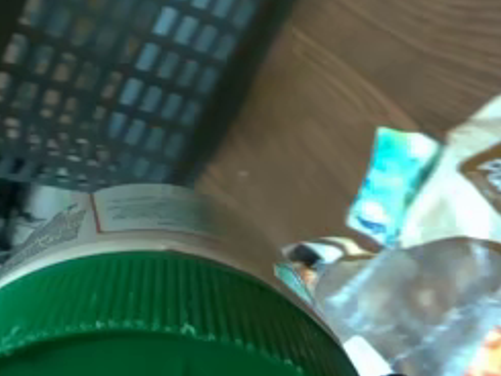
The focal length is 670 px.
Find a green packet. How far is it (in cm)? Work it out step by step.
Position in the image: (403, 152)
Opposite edges: (364, 234), (412, 133)
Size in pixels = sqrt((412 - 364)^2 + (234 - 133)^2) = 112 px
Physical size: about 7.2 cm
Distance = focal length * physical size / size in pixels = 670 * 7.2 / 112 = 43.1 cm
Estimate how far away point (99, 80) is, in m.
0.607
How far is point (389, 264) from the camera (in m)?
0.377
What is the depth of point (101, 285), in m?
0.081
